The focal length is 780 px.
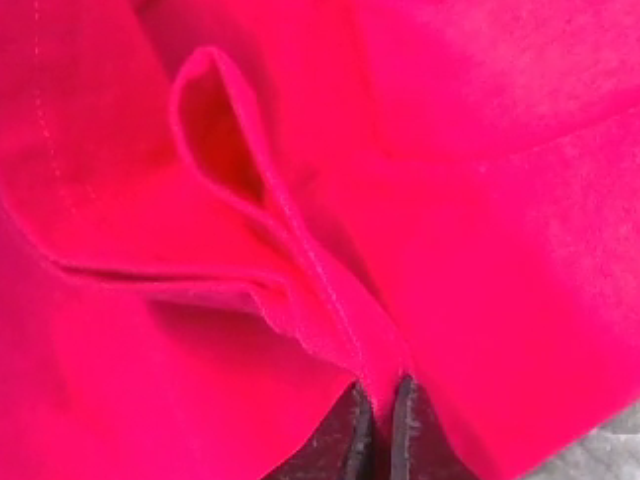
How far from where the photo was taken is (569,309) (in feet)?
0.721

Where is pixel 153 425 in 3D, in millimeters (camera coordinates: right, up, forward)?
(-49, -55, 234)

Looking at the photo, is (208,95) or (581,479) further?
(581,479)

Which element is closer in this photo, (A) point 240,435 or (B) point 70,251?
(B) point 70,251

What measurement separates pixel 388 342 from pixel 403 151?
0.086m

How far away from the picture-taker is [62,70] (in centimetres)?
17.5

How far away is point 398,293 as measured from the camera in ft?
0.754

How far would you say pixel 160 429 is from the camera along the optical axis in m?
0.233

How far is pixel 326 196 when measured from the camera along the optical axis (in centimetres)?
23.5

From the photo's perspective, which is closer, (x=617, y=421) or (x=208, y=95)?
(x=208, y=95)

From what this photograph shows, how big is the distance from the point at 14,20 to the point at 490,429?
6.31 inches

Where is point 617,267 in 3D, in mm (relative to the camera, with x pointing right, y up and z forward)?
(87, -8, 218)

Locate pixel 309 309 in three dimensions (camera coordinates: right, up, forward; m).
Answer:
(-0.002, -0.015, 0.167)

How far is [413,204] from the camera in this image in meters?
0.229

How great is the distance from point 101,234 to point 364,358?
0.209ft

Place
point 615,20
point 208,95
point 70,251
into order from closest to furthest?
point 70,251 → point 208,95 → point 615,20

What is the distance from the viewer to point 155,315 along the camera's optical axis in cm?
23.1

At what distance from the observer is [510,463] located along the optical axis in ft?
0.731

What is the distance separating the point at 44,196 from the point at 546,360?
140 mm

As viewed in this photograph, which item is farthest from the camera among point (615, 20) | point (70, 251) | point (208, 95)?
point (615, 20)

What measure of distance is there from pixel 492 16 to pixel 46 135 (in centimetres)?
12.6

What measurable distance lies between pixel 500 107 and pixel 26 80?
0.124m

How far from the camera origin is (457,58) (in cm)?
22.6
